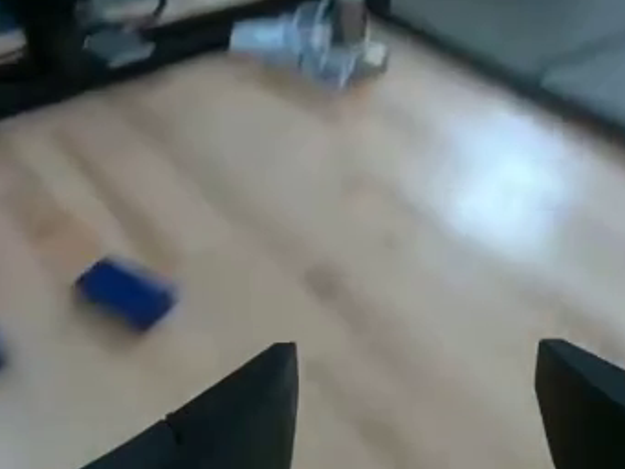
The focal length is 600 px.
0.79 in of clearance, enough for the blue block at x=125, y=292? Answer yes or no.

No

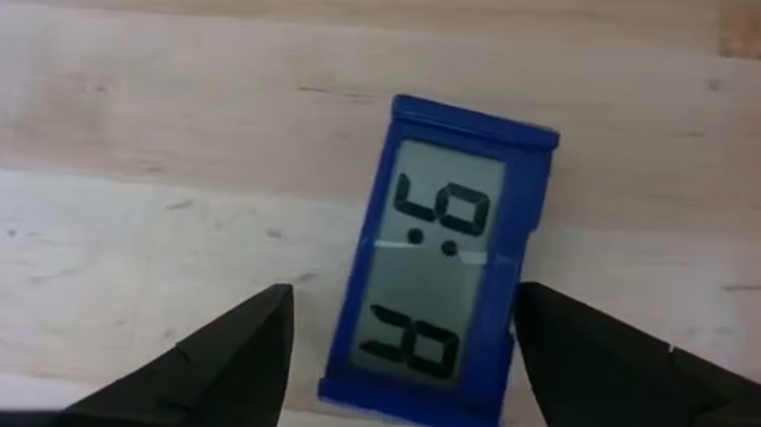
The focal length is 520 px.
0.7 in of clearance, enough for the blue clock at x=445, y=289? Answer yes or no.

No

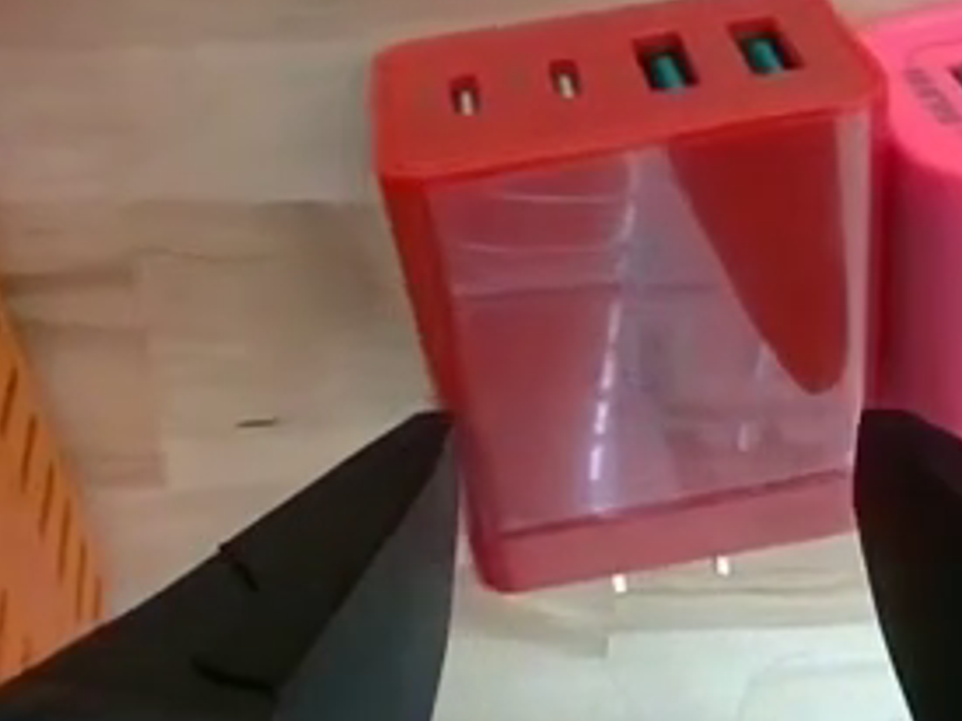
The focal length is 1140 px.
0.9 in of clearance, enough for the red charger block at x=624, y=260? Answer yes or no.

No

